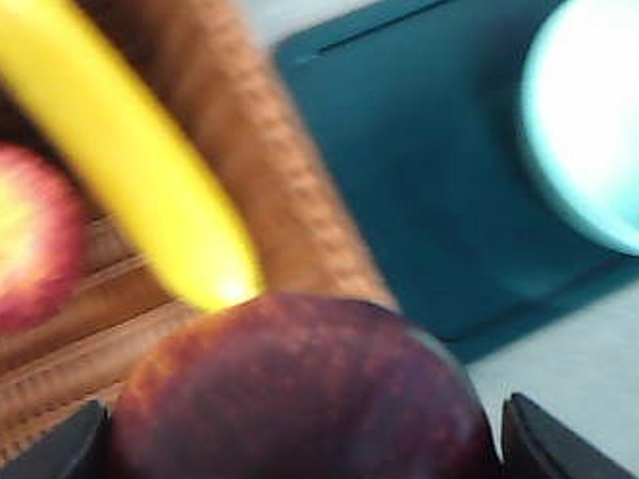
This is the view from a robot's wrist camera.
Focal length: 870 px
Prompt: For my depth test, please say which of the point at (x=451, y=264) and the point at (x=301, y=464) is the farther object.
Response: Of the point at (x=451, y=264) and the point at (x=301, y=464), the more distant from the viewpoint is the point at (x=451, y=264).

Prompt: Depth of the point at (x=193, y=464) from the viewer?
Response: The camera sees the point at (x=193, y=464) at a depth of 0.100 m.

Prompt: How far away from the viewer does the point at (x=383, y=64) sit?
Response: In this image, the depth of the point at (x=383, y=64) is roughly 0.399 m.

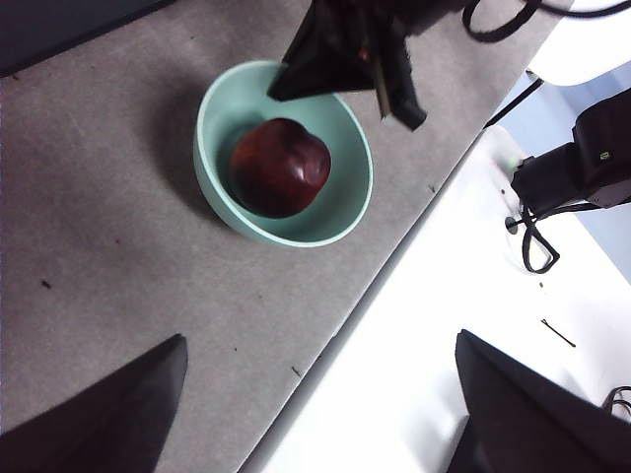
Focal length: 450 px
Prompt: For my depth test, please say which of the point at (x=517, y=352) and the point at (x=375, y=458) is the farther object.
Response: Of the point at (x=517, y=352) and the point at (x=375, y=458), the more distant from the viewpoint is the point at (x=517, y=352).

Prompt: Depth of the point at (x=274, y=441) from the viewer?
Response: The camera sees the point at (x=274, y=441) at a depth of 0.282 m.

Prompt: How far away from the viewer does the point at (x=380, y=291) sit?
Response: In this image, the depth of the point at (x=380, y=291) is roughly 0.358 m.

